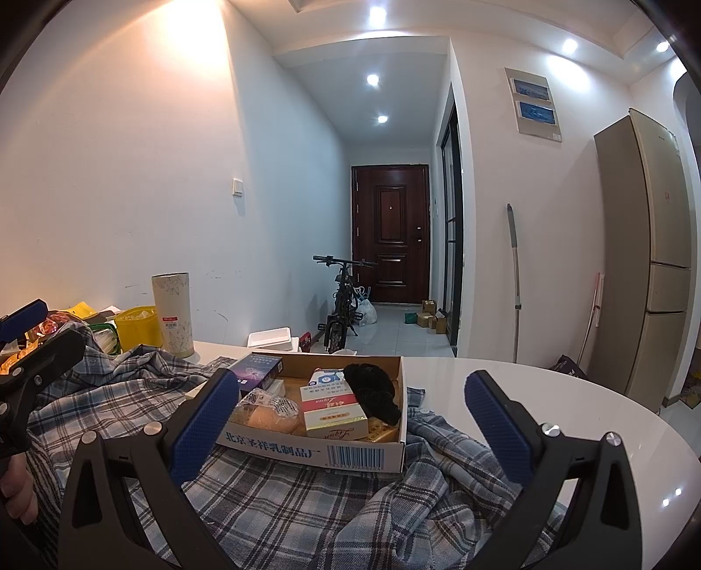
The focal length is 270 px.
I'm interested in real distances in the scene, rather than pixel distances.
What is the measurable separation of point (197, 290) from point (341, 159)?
297.6cm

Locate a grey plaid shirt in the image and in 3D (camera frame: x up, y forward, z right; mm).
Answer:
(307, 504), at (-180, 176, -36)

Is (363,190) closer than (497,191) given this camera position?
No

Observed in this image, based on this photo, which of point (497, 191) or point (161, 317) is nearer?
point (161, 317)

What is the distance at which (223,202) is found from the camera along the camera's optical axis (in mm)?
1210

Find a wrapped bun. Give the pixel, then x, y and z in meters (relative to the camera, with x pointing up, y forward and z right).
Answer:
[266,411], at (-0.115, 0.235, -0.081)

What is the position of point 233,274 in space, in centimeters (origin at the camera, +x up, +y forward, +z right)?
(10.0, 136.1, -62.5)

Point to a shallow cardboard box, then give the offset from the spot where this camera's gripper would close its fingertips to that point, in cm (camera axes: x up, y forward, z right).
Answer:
(314, 450), offset (-10.3, 7.9, -3.2)

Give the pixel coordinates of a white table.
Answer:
(547, 395)

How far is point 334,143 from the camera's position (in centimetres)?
305.5

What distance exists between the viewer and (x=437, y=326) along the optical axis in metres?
2.885

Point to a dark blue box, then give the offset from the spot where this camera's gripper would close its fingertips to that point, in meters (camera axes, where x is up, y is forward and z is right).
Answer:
(259,370), offset (-0.065, 0.204, -0.120)

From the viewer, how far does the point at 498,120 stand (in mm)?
1149

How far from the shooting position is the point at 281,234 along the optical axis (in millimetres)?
1894

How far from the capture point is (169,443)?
0.053 m

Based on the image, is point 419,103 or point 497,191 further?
point 419,103

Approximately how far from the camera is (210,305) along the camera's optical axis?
117.5 cm

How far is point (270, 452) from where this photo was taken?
8.62 inches

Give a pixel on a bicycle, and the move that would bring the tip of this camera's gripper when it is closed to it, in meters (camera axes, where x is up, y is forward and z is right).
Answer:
(342,303), offset (-0.061, 2.419, -0.068)

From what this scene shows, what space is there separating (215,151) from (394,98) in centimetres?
203.4

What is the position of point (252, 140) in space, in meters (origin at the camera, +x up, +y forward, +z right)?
(0.923, 1.364, -0.588)

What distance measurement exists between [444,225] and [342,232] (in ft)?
4.633

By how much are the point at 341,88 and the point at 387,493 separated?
281.8 centimetres
